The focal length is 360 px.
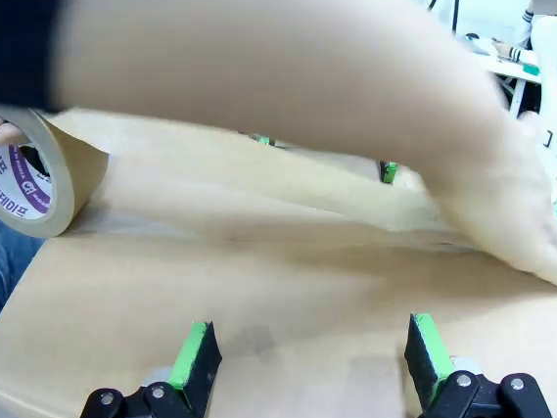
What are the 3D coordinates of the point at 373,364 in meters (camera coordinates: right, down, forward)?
(0.040, 0.065, 0.137)

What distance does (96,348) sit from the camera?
14.2 cm

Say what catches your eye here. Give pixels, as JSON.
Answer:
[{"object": "tape roll", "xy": [25, 169]}]

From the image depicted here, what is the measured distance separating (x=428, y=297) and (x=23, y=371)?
0.673 ft

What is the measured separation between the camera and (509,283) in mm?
174

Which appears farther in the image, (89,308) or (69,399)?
(89,308)

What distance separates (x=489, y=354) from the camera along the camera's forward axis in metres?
0.135

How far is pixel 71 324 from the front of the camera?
152mm

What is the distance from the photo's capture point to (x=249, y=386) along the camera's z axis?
0.430 ft

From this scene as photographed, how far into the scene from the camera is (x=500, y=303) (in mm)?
158

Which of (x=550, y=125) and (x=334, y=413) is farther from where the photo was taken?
(x=550, y=125)

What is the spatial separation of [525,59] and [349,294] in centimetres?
204.5

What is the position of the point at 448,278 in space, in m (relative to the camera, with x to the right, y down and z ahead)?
(0.093, 0.038, 0.177)

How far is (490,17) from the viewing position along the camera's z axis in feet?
7.714

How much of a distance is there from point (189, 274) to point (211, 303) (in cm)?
3.2

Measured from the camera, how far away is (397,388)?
127mm

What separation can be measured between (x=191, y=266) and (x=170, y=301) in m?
0.033

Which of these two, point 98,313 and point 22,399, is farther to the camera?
point 98,313
